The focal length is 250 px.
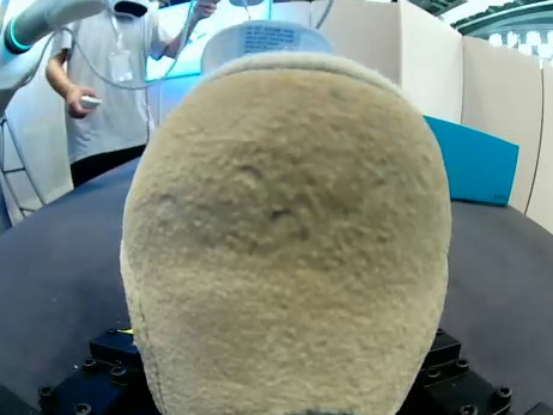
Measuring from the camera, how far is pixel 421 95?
4.824ft

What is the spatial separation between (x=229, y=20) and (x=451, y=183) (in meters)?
1.791

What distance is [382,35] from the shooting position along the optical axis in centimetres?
136.1

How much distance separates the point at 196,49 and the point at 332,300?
6.623 feet

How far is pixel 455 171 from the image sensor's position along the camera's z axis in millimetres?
369

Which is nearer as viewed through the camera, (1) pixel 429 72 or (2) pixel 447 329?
(2) pixel 447 329

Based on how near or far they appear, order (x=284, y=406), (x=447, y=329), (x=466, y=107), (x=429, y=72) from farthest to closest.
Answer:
(x=466, y=107) > (x=429, y=72) > (x=447, y=329) > (x=284, y=406)

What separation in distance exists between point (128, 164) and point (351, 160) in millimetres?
689

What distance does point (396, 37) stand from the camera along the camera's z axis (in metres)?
1.309

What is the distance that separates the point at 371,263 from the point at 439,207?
22 millimetres

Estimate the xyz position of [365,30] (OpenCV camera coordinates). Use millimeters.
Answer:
(635, -1296, 1413)

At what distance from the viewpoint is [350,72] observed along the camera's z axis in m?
0.049

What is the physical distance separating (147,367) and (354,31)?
6.692 ft

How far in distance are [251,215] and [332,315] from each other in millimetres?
24

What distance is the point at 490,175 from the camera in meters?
0.368

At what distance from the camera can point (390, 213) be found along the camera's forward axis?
47mm

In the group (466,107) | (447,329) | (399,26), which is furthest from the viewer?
(466,107)

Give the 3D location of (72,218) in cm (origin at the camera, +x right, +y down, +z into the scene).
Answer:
(-28.5, 0.8, 26.8)

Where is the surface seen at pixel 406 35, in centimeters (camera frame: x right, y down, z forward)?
(88.6, -121.5, 127.3)

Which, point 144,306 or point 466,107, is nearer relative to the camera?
point 144,306

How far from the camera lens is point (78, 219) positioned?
26.4 centimetres

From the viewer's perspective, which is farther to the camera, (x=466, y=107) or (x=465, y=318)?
(x=466, y=107)

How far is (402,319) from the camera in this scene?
4.7 centimetres
